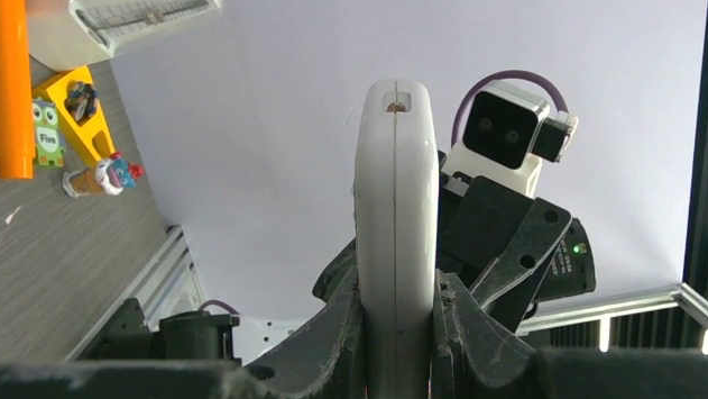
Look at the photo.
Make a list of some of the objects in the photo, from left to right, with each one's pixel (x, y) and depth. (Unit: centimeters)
small toy figurine: [49, 150], 48.7 cm
small toy figurine: [82, 101], 54.7 cm
yellow plastic block: [91, 139], 56.8 cm
small toy figurine: [110, 177], 53.0 cm

